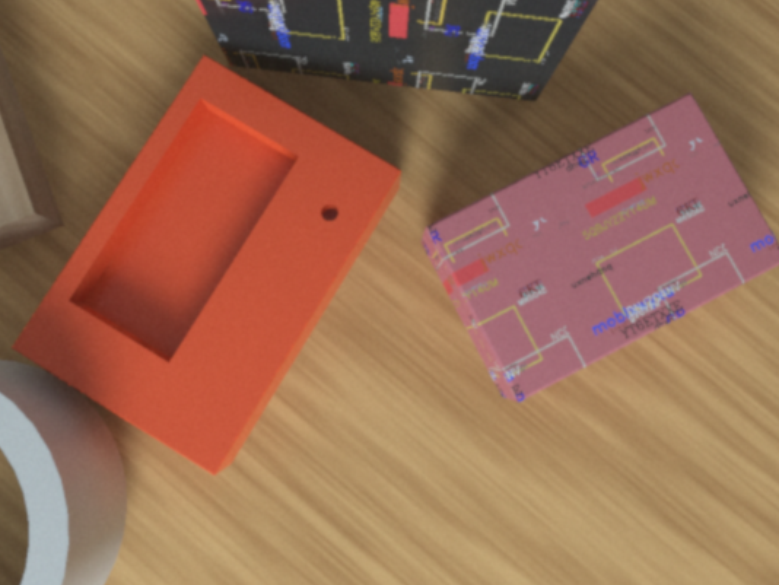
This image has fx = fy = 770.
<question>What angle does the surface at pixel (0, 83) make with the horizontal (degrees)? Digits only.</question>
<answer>90</answer>
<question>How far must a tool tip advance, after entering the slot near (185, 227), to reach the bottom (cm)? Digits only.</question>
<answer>1</answer>
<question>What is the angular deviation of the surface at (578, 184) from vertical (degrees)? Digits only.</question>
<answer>90</answer>
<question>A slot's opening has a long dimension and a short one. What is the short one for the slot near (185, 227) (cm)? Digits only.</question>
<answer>4</answer>
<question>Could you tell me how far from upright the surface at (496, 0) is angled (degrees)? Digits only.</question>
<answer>0</answer>
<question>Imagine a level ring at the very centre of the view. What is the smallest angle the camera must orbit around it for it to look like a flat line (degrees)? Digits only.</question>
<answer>85</answer>
